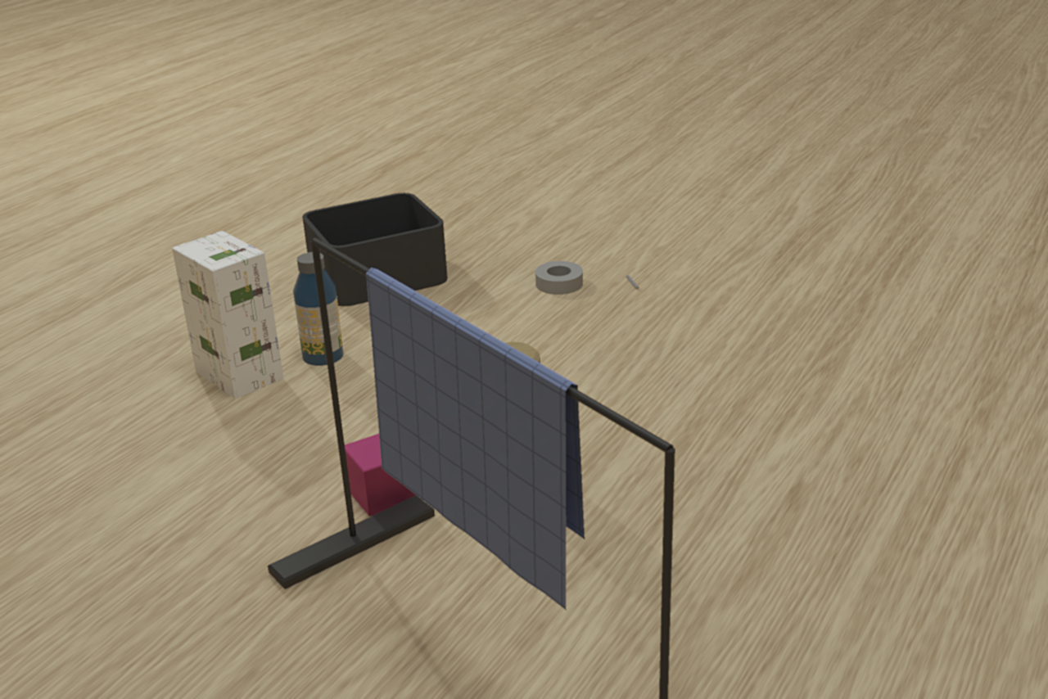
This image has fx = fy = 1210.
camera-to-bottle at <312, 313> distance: 1.37m
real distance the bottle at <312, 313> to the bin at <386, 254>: 0.19m
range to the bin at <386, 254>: 1.53m
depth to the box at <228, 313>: 1.30m
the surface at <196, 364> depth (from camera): 1.39m
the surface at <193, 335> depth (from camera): 1.37m
